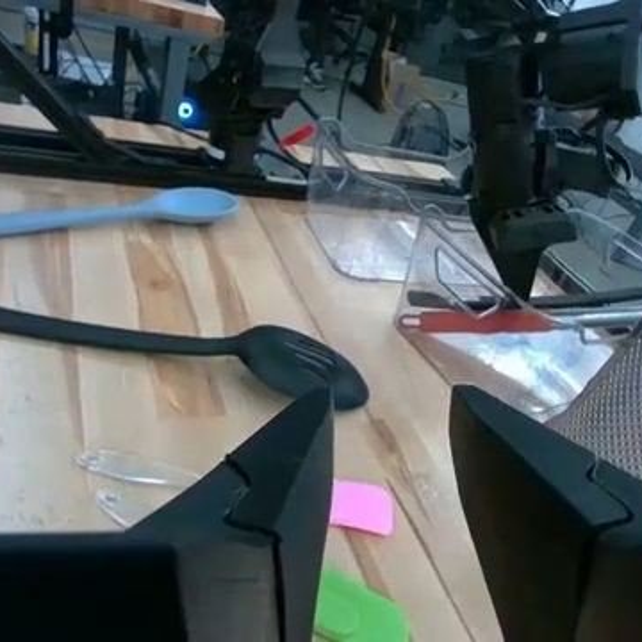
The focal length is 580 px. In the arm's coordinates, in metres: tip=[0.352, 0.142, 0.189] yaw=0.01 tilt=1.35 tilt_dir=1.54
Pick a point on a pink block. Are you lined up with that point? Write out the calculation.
Pink block: pixel (359, 509)
Where the gripper would land if lowered vertically: below the picture
Error right in the picture ≈ 0.038 m
Error up in the picture ≈ 0.145 m
Picture right, in the arm's axes = (cos(yaw), sin(yaw)) = (cos(0.01), sin(0.01)) = (1.000, 0.010)
Picture up, in the arm's axes = (-sin(yaw), cos(yaw)) = (-0.010, 1.000)
Move = error right × picture right + error up × picture up = 0.038 × (1.000, 0.010) + 0.145 × (-0.010, 1.000) = (0.037, 0.145) m
New position = tip + move = (0.352, 0.142) + (0.037, 0.145) = (0.389, 0.287) m
Distance to move = √(0.037² + 0.145²) = 0.150 m
Lined up (within 0.02 m)? 0.150 ≥ 0.02, so no
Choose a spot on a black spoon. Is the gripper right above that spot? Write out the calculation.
Black spoon: pixel (295, 364)
Where the gripper would land if lowered vertically: below the picture
Error right in the picture ≈ -0.012 m
Error up in the picture ≈ 0.238 m
Picture right, in the arm's axes = (cos(yaw), sin(yaw)) = (cos(0.01), sin(0.01)) = (1.000, 0.010)
Picture up, in the arm's axes = (-sin(yaw), cos(yaw)) = (-0.010, 1.000)
Move = error right × picture right + error up × picture up = -0.012 × (1.000, 0.010) + 0.238 × (-0.010, 1.000) = (-0.014, 0.238) m
New position = tip + move = (0.352, 0.142) + (-0.014, 0.238) = (0.338, 0.380) m
Distance to move = √((-0.014)² + 0.238²) = 0.238 m
Lined up (within 0.02 m)? 0.238 ≥ 0.02, so no
